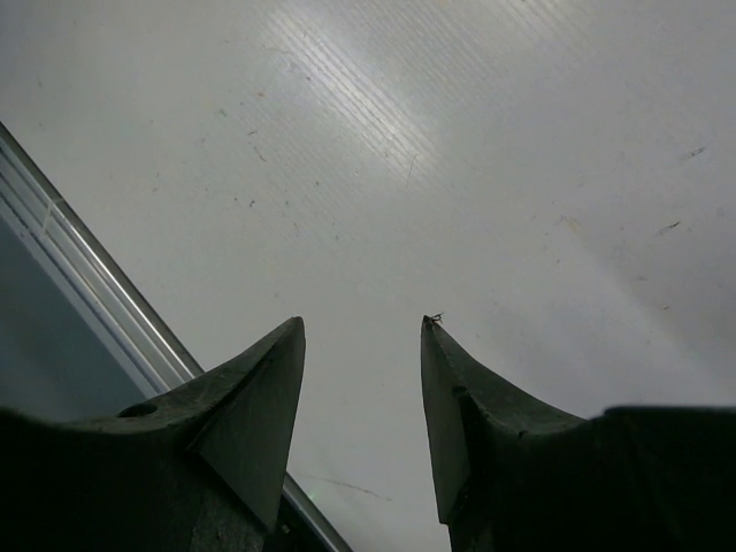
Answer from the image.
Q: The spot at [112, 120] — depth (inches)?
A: 15.3 in
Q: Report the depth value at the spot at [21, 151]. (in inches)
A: 18.5 in
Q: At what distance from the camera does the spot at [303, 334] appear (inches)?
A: 5.9 in
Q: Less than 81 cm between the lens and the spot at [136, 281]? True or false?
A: true
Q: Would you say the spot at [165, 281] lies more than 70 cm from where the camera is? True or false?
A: false
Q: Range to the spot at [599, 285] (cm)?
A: 24.8 cm
